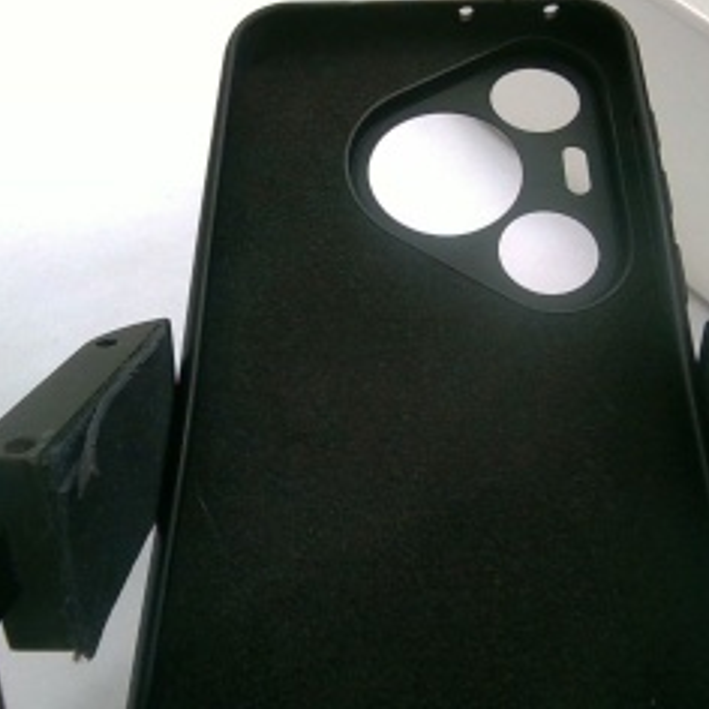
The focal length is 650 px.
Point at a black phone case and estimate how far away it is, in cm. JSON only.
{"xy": [449, 545], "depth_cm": 8.2}
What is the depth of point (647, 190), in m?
0.104
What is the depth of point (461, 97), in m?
0.118
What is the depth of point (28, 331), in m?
0.188
